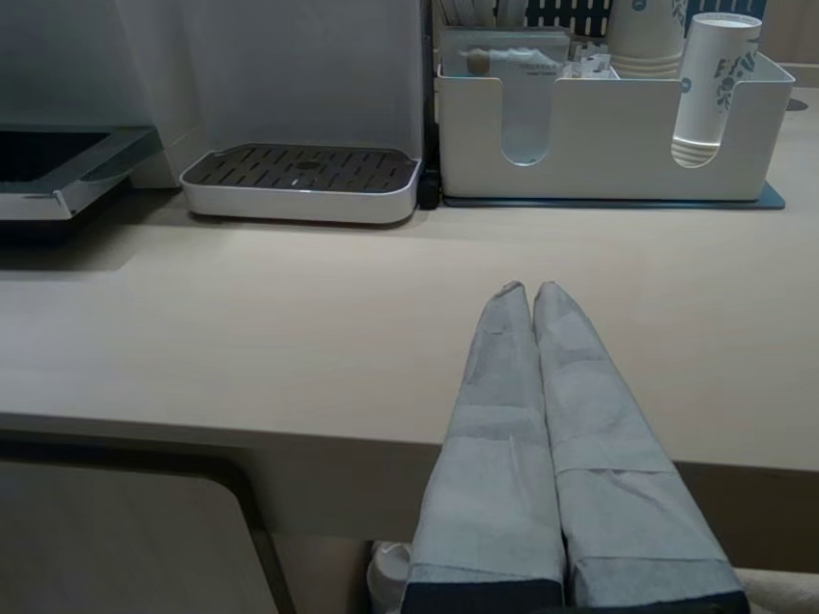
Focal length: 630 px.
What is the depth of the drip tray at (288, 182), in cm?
52.1
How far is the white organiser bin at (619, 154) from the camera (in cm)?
52.4
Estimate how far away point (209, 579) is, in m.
0.416
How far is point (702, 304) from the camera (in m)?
0.427
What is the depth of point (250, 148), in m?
0.562
